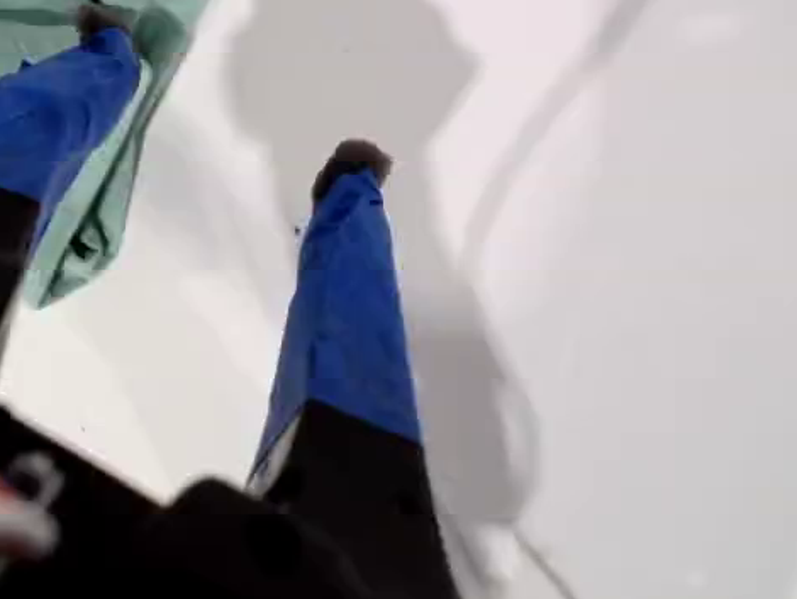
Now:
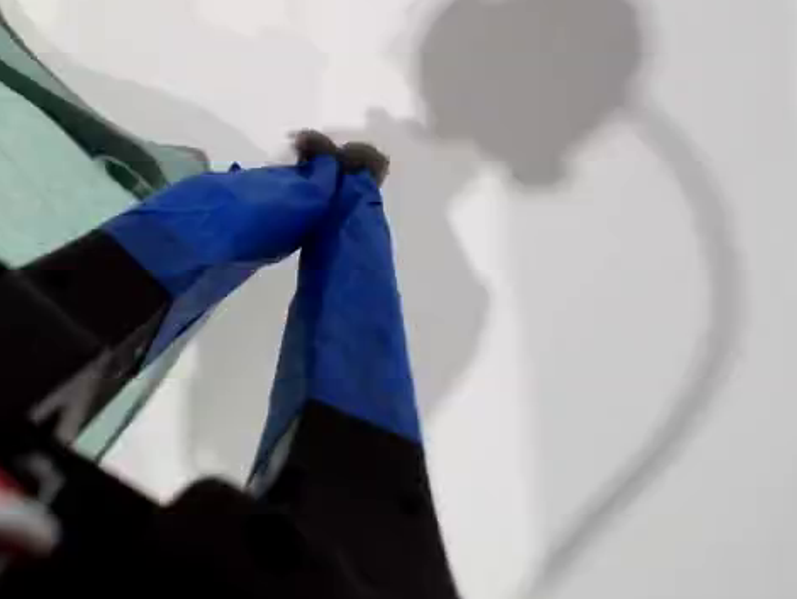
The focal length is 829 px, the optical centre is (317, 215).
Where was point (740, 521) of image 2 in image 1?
out of view
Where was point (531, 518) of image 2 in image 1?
[565, 10]
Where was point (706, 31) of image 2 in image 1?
out of view
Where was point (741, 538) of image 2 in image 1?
out of view
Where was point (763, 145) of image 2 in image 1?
out of view
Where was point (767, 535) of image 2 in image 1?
out of view
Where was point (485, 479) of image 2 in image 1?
out of view
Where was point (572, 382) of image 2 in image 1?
out of view
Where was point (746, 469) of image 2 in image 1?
out of view
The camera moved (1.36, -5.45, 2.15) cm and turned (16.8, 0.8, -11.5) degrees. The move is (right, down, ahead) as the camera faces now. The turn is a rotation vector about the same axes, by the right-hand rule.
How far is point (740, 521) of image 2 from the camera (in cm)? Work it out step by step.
Same point in image 1: out of view, so can't triangulate
Depth by eye ≈ 21.1 cm
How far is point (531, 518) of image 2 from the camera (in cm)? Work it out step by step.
Same point in image 1: (565, 10)
Lens distortion: small
Without the rotation = (565, 10) rotated by (-16.8, -0.8, 11.5) degrees = (559, 307)
Shift in y = 307 − 518 = -211 px
Pixels from centre = 307 − 215 = 92 px
Depth = (focal length × move down − pixels from centre × move ahead) ÷ shift = (829 × (-5.45) − 92 × 2.15) ÷ (-211) = (-4518.05 − 197.8) ÷ (-211) = -4715.85 ÷ (-211) = 22.4 cm
